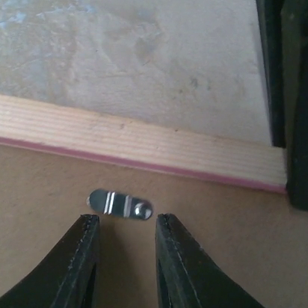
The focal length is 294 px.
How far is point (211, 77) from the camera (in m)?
0.141
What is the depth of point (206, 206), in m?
0.117
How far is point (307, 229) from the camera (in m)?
0.122
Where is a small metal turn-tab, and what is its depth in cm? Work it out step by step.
Location: (119, 204)
Edges: (88, 199), (152, 212)
Size in the image = sqrt((152 - 88)^2 + (212 - 199)^2) = 65 px
Physical size ≈ 2.5 cm
Distance from the camera = focal length * physical size / size in the image = 294 * 2.5 / 65 = 11.3 cm
